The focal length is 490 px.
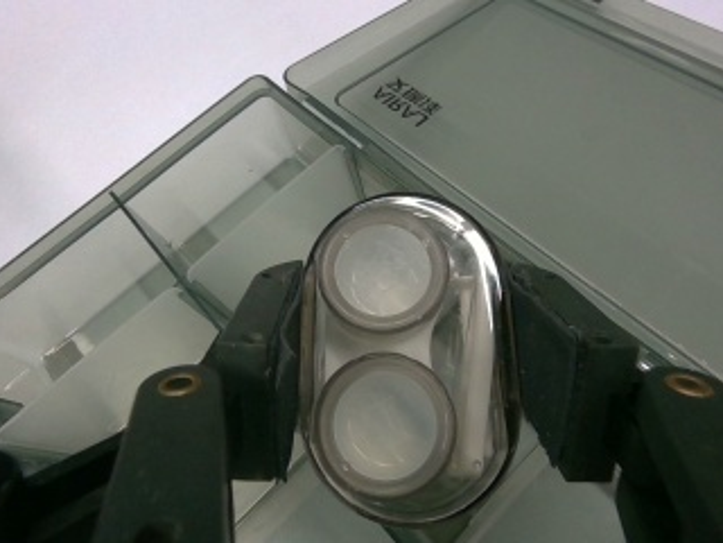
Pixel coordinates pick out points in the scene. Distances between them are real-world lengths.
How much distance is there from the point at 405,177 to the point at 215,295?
2.61 inches

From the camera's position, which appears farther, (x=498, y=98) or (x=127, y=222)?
(x=498, y=98)

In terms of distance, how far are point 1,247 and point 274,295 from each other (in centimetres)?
19.0

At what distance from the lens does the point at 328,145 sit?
163 mm

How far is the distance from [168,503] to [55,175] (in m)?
0.224

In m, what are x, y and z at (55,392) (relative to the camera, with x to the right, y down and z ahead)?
(-0.080, 0.032, 0.127)

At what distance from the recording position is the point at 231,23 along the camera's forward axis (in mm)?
250

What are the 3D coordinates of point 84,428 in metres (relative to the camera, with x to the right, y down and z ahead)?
(-0.081, 0.046, 0.142)

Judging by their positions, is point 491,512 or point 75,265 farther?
point 75,265

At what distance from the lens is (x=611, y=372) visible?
6.7cm

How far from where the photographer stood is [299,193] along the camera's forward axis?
148mm

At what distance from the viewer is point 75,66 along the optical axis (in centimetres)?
25.6

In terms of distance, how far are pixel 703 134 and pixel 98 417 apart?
0.220m

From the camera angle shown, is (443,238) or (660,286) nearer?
(443,238)

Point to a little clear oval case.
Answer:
[403,354]

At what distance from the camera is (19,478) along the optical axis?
2.24 inches

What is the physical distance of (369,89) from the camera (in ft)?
0.631

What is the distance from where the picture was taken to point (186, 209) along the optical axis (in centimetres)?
18.0
